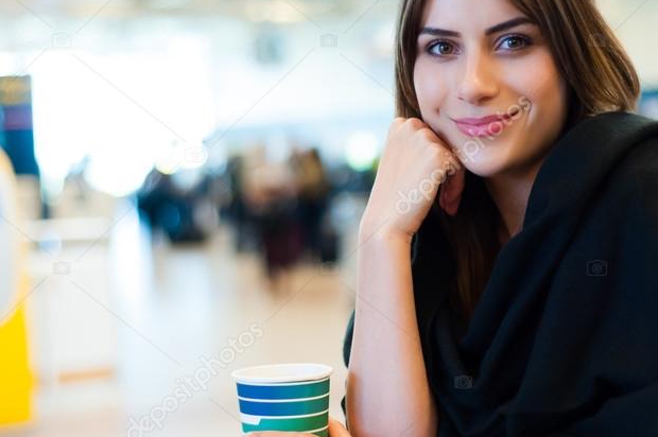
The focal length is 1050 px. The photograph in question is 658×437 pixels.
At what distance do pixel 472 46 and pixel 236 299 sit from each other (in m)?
8.88

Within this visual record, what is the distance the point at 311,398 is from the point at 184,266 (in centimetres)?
1371

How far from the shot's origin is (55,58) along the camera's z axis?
24854 millimetres

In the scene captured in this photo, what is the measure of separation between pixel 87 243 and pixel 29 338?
133cm

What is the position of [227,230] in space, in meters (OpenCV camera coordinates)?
(-2.12, 0.26, 22.25)

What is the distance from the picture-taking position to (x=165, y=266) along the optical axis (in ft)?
49.6

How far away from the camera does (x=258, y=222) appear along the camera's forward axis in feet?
39.7

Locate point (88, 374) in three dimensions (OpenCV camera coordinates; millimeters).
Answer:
(-1457, 952, 6509)

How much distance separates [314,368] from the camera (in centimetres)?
136

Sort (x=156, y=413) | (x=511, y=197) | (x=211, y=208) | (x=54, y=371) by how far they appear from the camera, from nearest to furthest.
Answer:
(x=511, y=197), (x=156, y=413), (x=54, y=371), (x=211, y=208)

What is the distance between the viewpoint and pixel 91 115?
899 inches

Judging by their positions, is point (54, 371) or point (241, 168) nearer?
point (54, 371)

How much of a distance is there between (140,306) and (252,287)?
162 centimetres

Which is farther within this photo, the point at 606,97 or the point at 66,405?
the point at 66,405

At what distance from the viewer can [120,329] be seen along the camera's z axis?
835 centimetres

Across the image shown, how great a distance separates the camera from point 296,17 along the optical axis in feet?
73.0

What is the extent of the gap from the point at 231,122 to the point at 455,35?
2527 cm

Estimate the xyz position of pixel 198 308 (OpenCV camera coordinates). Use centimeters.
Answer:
(-116, 80, 952)

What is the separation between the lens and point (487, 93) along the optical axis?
4.53 feet

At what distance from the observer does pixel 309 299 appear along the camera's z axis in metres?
10.0

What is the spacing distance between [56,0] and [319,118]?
7.52 meters

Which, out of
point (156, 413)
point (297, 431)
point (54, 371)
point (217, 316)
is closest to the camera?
point (297, 431)

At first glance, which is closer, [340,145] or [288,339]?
[288,339]
